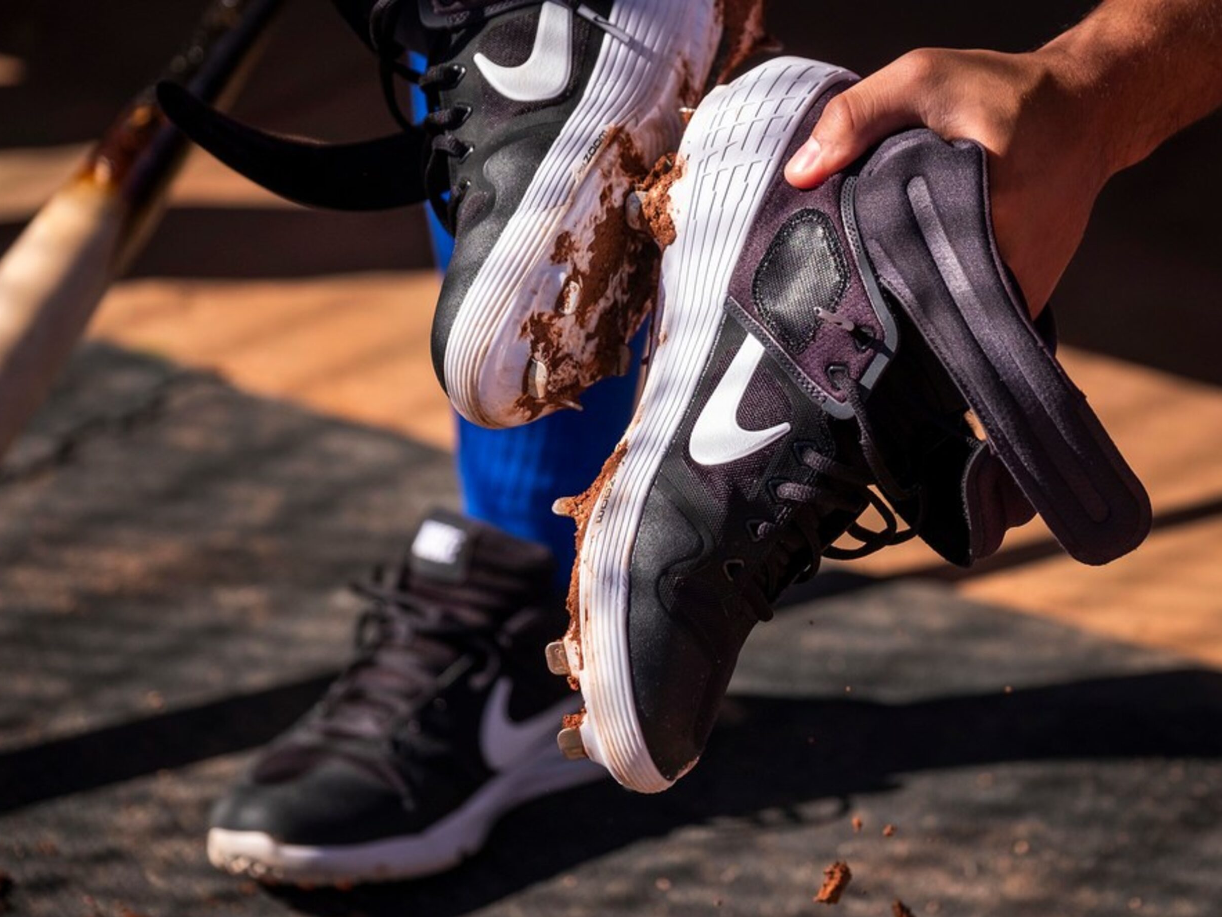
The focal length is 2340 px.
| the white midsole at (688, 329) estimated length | 11.1 inches. |
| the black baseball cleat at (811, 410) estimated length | 11.2 inches. |
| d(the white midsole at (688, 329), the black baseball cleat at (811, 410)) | 2.5 inches. |
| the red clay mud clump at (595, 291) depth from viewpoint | 38.5 inches. |
